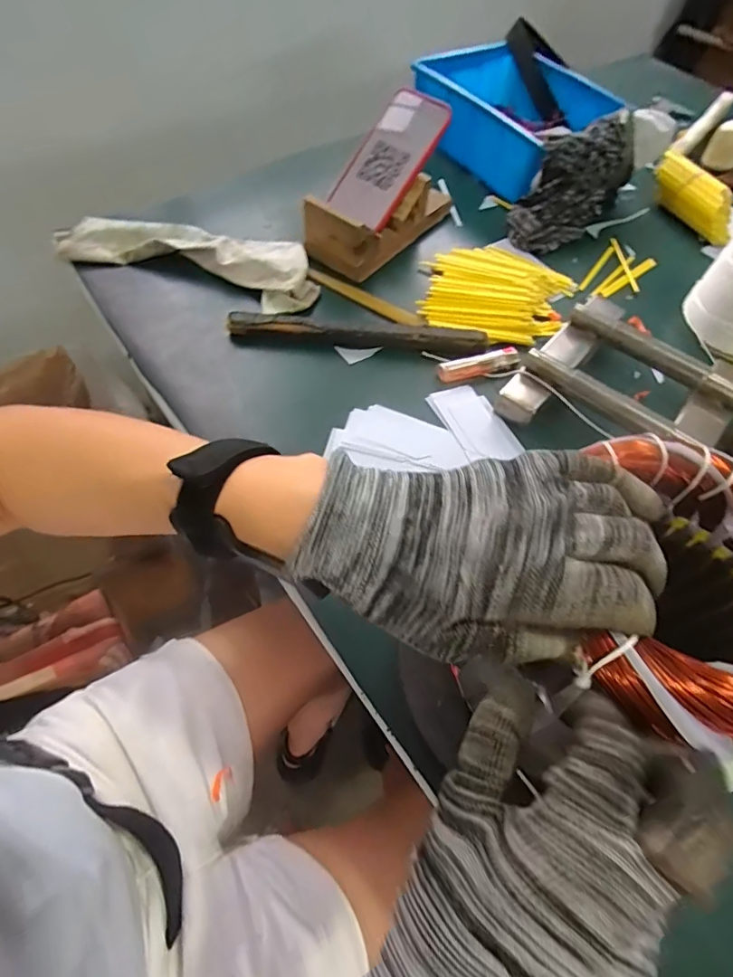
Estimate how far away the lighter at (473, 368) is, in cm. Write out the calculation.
Edges: (437, 376), (520, 357)
Actual size: about 8.6 cm
Size in pixels = sqrt((520 - 437)^2 + (376 - 357)^2) = 85 px
Focal length: about 510 px
Distance = focal length * actual size / size in pixels = 510 * 8.6 / 85 = 51.6 cm
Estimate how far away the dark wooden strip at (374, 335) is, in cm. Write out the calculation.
Edges: (226, 325), (489, 346)
Actual size: about 26.9 cm
Size in pixels = sqrt((489 - 226)^2 + (346 - 325)^2) = 264 px
Distance = focal length * actual size / size in pixels = 510 * 26.9 / 264 = 52.0 cm
